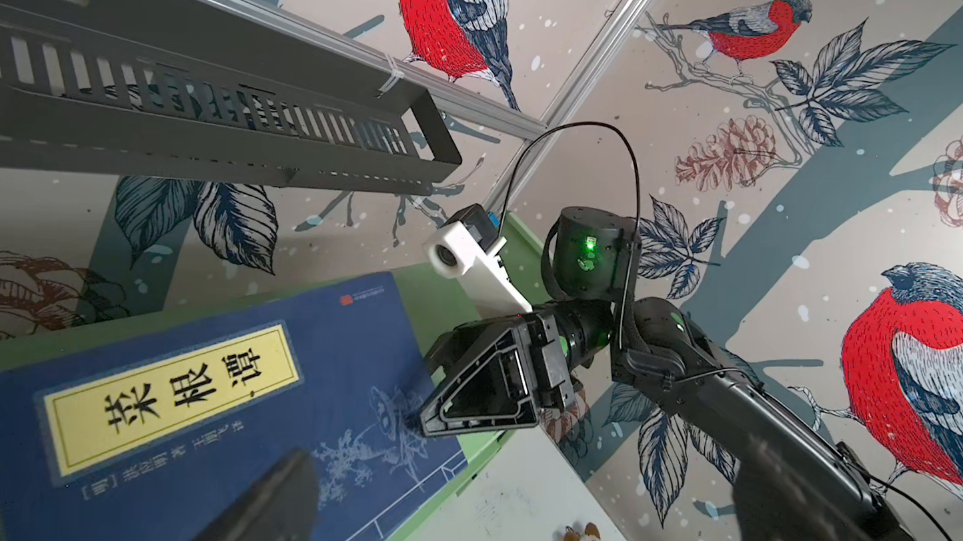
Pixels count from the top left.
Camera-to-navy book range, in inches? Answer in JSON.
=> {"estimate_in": 8.3}
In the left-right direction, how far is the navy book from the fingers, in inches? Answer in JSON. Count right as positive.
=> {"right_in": -7.2}
